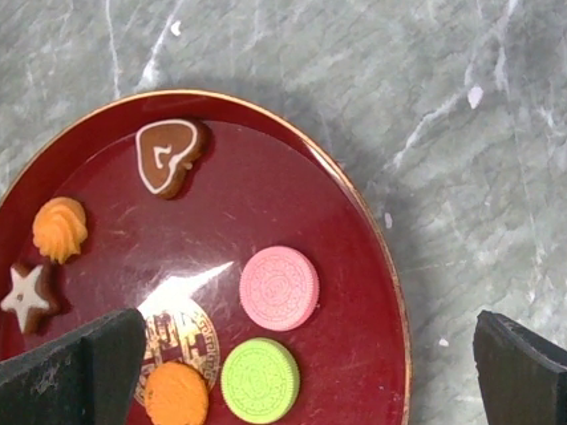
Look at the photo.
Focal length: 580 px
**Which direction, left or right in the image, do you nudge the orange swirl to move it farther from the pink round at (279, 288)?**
Left

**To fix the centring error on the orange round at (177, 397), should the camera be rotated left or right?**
Left

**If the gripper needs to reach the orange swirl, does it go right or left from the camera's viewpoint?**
Left

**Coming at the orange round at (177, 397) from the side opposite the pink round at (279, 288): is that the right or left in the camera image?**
Left

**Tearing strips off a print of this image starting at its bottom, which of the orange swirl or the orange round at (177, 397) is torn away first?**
The orange round

